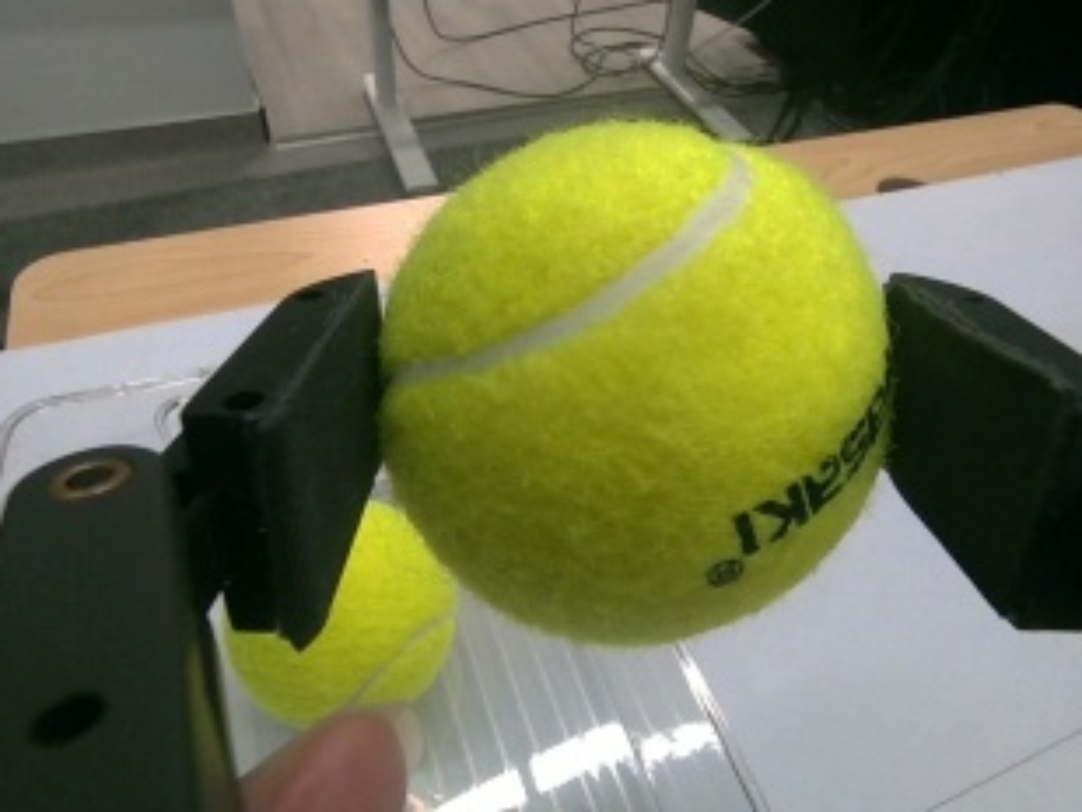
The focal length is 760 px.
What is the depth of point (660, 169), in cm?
7.4
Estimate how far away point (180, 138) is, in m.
1.685
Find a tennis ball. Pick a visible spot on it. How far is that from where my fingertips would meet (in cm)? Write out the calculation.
Where the fingertips would meet: at (614, 359), depth ≈ 10.8 cm
Tennis ball: at (635, 383), depth ≈ 6.8 cm
Ahead = object depth − fingertip depth = 6.8 − 10.8 = -4.0 cm
Right of the fingertips ≈ 0.0 cm
Down from the fingertips ≈ 0.4 cm
Straight-line distance = √(ahead² + right² + down²) = √((-4.0)² + 0.0² + 0.4²) = 4.0 cm
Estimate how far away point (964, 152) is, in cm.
58.7
